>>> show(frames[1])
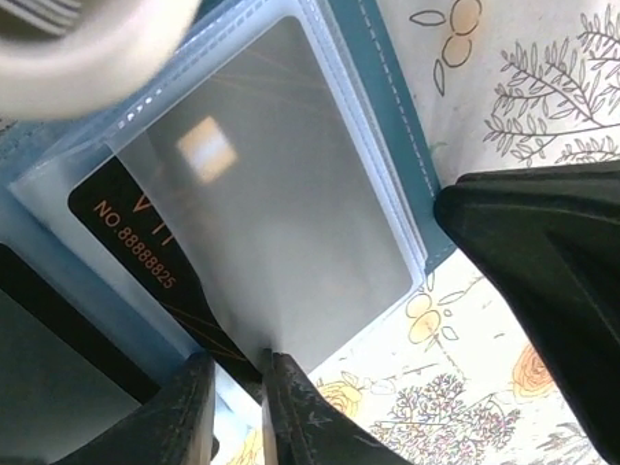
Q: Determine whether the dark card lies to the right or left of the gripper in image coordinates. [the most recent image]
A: Left
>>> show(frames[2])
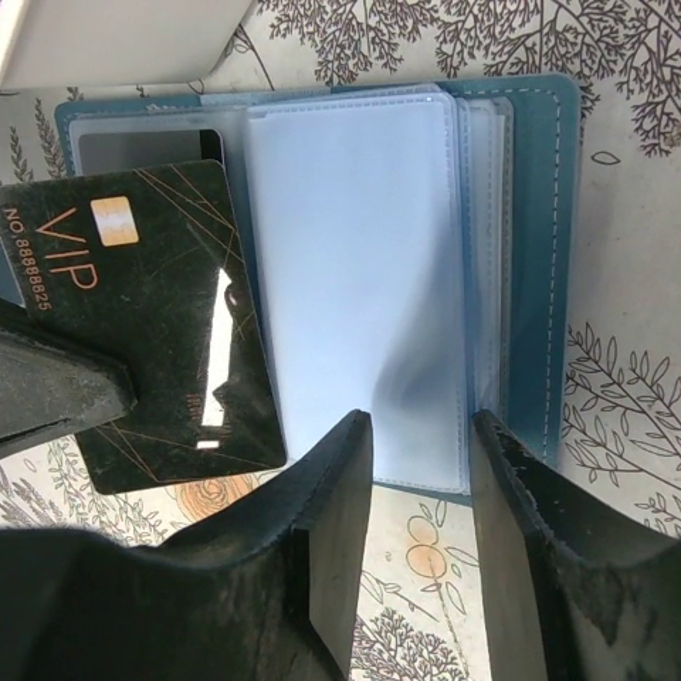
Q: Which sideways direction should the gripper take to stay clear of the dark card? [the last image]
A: Right
